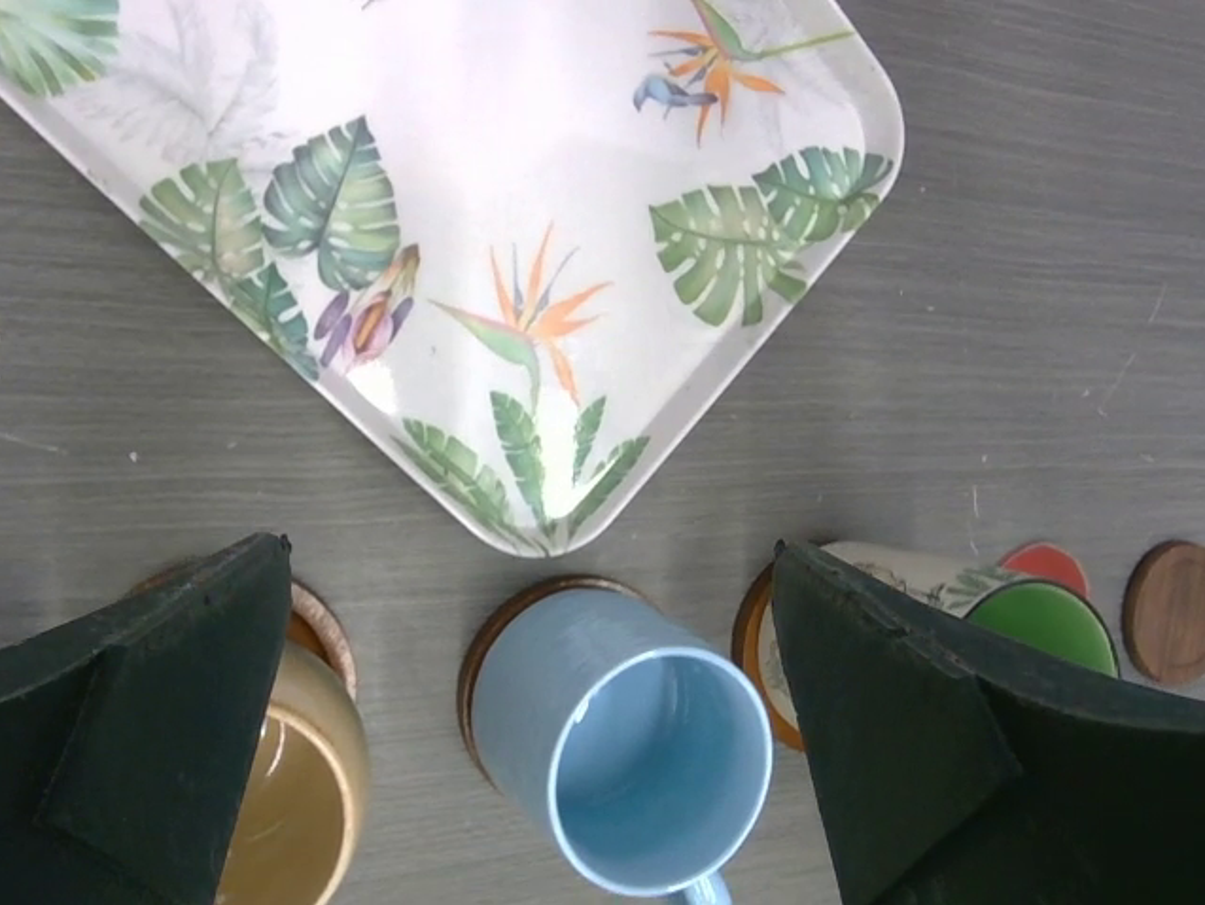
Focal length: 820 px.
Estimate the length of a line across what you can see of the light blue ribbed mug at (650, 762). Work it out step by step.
Physical size ≈ 13.4 cm
Endpoints: (499, 611), (737, 849)
Apparent size = sqrt((737 - 499)^2 + (849 - 611)^2) = 337 px
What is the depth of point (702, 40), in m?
0.39
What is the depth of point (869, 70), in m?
0.41
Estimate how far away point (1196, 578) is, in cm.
51.0
